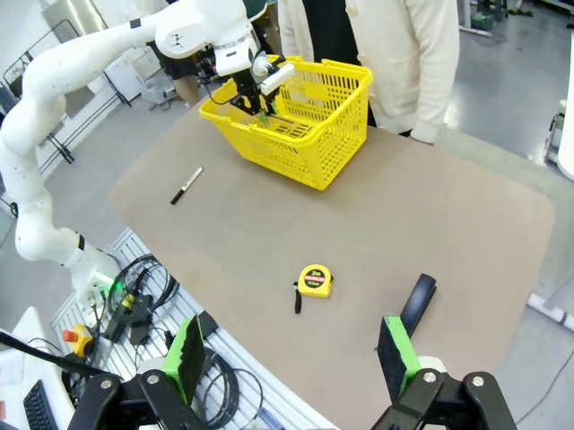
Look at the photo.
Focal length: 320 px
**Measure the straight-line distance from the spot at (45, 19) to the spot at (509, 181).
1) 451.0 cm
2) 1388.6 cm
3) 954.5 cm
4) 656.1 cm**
1)

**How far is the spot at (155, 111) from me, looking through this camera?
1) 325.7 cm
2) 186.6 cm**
1)

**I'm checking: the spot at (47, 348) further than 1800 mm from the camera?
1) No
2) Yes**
1)

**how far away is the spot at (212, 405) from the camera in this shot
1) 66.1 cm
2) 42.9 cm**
1)

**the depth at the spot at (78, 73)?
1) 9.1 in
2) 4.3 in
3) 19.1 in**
3)

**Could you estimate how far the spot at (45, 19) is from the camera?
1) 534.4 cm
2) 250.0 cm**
2)

